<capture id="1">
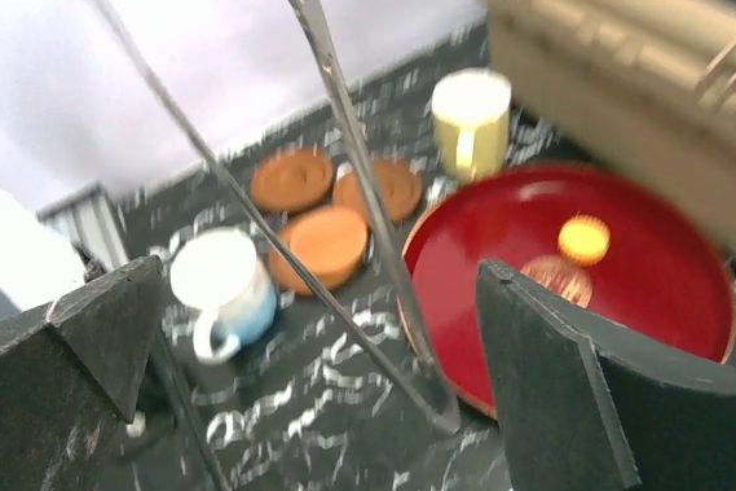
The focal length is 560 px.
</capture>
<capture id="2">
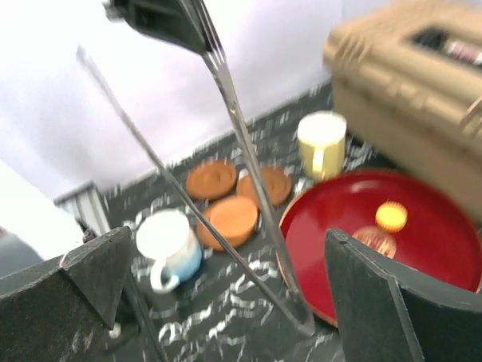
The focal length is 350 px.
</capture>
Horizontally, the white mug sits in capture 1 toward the left.
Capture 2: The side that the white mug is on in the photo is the left.
